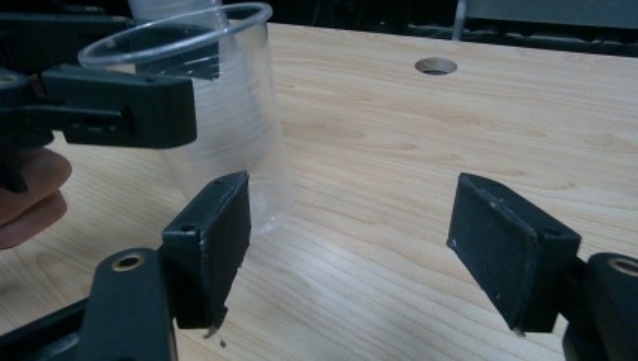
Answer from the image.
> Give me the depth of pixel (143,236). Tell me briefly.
Approximately 24.0 centimetres.
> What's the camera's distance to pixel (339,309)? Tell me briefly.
I'd estimate 18.7 centimetres.
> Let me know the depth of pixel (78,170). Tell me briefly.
That's 30.8 centimetres.
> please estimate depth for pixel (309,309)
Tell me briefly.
Approximately 18.9 centimetres.
